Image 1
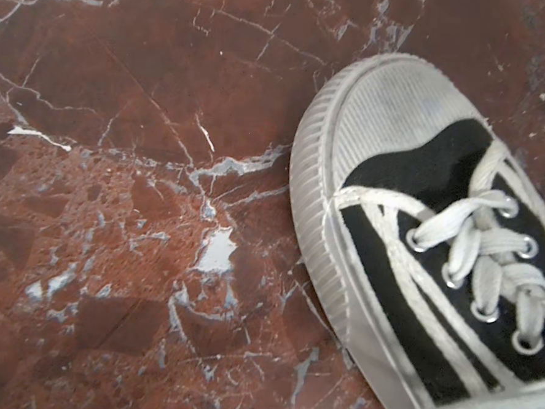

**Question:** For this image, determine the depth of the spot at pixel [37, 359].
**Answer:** 14.8 centimetres.

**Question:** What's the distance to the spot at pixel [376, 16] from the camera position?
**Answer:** 24.6 centimetres.

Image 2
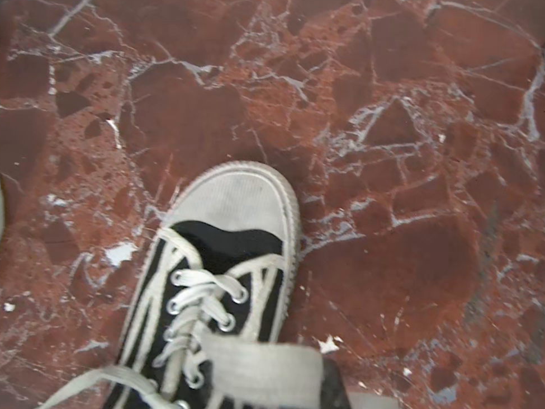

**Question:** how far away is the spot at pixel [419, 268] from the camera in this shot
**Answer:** 26.0 centimetres.

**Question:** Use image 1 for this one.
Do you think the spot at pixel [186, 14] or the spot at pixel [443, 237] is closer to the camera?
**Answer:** The spot at pixel [443, 237].

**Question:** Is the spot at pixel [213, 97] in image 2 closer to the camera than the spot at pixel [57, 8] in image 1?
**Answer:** No.

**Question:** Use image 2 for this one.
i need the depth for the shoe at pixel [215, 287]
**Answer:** 22.7 centimetres.

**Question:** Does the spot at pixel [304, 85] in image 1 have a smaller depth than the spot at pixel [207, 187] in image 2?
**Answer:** Yes.

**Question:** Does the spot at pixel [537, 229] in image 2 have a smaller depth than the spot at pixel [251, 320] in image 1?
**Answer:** No.

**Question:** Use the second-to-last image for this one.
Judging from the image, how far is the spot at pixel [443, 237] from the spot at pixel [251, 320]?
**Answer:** 7.9 centimetres.

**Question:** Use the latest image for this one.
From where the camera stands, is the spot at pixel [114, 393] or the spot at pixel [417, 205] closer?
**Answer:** The spot at pixel [114, 393].

